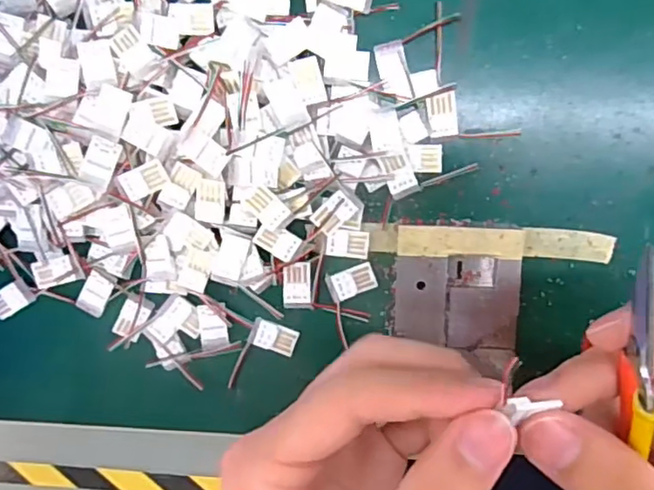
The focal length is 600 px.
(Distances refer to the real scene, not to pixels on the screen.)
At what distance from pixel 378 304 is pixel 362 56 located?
10.2 centimetres

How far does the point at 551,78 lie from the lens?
0.23m

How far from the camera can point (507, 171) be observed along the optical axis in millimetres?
241

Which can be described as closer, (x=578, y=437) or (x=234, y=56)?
(x=578, y=437)

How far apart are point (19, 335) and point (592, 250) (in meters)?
0.25

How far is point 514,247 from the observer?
0.24 metres

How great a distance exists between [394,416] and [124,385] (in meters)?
0.15

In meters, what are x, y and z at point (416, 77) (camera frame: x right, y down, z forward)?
(0.036, -0.067, 0.236)

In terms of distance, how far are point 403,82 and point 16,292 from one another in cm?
18.8

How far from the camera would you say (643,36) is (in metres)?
0.23

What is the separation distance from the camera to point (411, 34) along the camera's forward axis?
236 millimetres

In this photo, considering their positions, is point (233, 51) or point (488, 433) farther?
point (233, 51)

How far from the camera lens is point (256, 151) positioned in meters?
0.24

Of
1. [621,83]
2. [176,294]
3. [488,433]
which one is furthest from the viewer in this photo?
[176,294]

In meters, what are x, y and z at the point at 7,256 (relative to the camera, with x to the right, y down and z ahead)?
(-0.133, 0.005, 0.261)

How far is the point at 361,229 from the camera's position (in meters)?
0.25

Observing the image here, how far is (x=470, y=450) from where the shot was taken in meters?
0.16

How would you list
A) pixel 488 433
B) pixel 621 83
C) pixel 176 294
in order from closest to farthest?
pixel 488 433, pixel 621 83, pixel 176 294

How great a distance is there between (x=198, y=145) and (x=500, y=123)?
0.12m

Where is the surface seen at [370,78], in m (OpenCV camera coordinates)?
(0.018, -0.066, 0.239)

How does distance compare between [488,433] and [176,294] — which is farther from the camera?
[176,294]

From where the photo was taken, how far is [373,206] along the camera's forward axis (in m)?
0.25

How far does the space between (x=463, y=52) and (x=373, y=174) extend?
60mm
